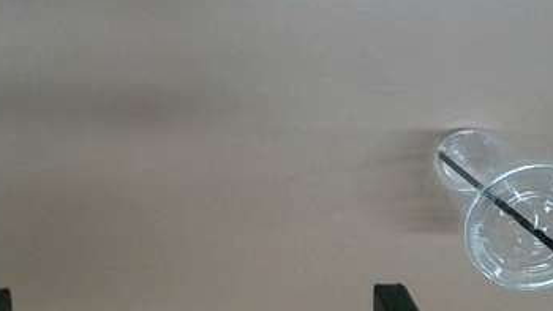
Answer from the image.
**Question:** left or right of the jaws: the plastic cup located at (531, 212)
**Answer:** right

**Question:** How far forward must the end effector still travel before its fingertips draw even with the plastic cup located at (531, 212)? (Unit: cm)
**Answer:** 26.1

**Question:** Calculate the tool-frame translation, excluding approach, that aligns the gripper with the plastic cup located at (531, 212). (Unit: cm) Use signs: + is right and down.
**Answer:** (22.5, 7.0)

